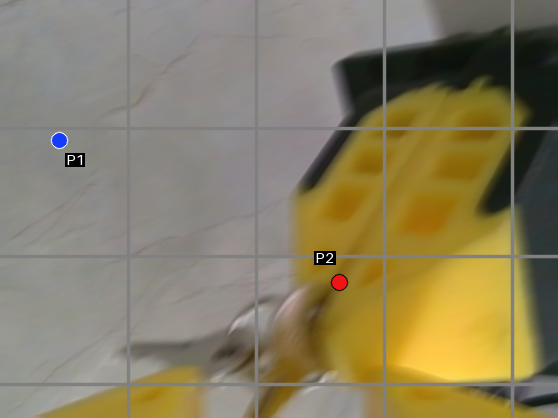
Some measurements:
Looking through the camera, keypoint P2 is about 93 millimeters away.
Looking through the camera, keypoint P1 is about 171 millimeters away.
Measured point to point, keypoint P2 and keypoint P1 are 118 millimeters apart.
